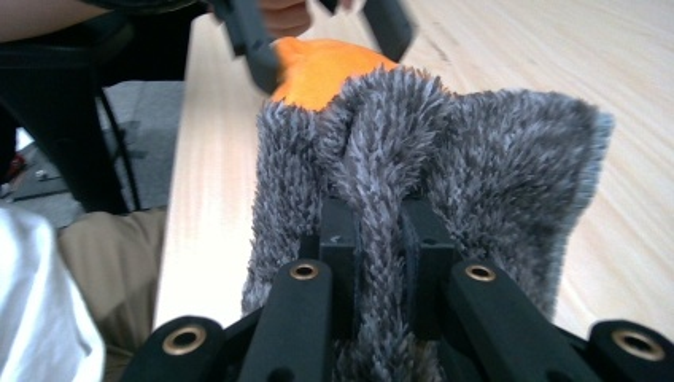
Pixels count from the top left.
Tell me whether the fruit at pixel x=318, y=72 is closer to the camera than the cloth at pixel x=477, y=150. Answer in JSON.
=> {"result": false}
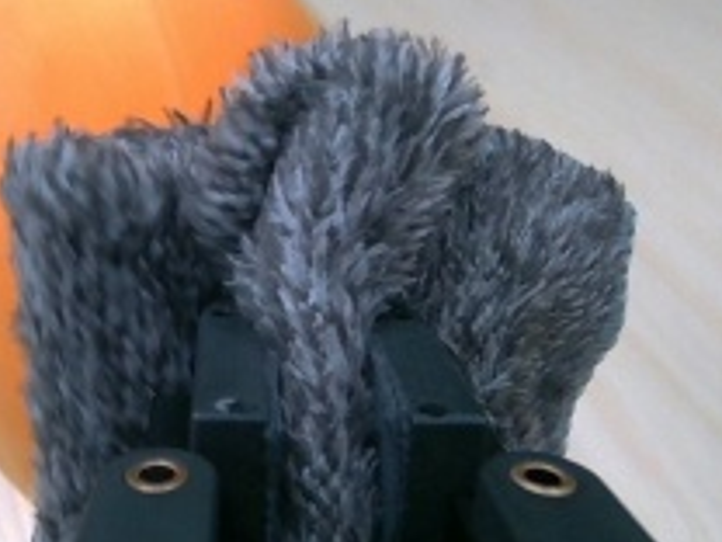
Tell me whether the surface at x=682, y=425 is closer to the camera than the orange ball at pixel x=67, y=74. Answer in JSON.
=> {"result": false}
